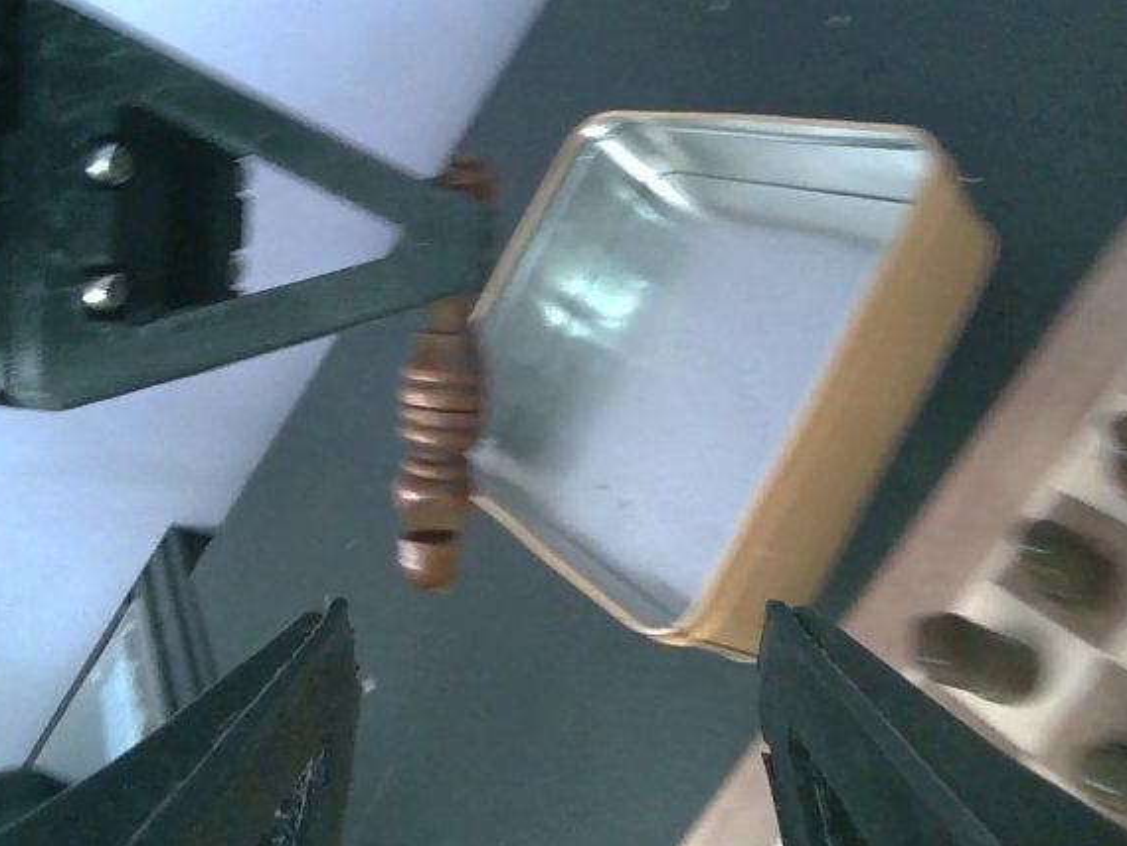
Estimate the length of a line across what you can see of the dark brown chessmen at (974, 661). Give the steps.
Real size ≈ 1.5 cm
Edges: (965, 690), (986, 628)
Size in the image = √((986 − 965)² + (690 − 628)²) = 65 px
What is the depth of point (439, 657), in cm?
37.8
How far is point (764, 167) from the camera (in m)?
0.323
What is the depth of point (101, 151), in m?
0.125
